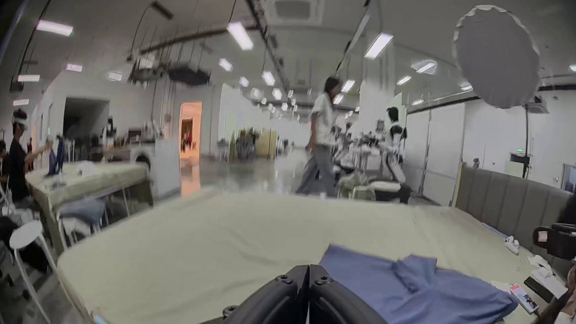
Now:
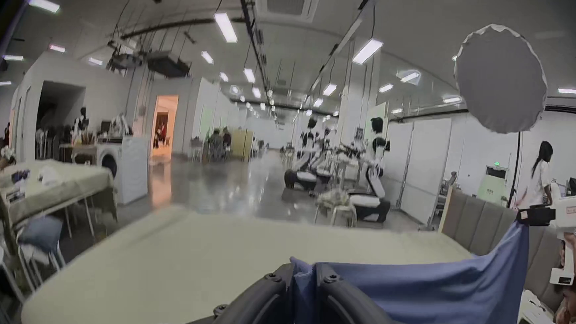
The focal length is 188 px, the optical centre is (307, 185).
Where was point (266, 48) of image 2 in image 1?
[281, 51]
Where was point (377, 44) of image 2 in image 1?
[387, 38]
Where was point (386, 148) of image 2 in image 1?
[403, 135]
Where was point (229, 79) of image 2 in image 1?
[249, 83]
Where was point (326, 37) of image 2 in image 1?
[338, 35]
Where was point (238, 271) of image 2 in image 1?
[268, 224]
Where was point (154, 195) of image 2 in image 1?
[183, 192]
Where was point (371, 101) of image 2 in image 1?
[389, 93]
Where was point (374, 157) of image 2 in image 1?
[392, 144]
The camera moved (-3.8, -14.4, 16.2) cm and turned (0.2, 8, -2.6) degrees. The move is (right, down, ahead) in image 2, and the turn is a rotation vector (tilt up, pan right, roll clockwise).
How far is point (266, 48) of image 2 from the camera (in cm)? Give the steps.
Same point in image 1: (281, 51)
Lens distortion: too large to triangulate
Depth ≈ 669.2 cm
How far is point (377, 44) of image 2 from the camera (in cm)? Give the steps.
Same point in image 1: (387, 38)
Lens distortion: too large to triangulate
Depth ≈ 314.8 cm
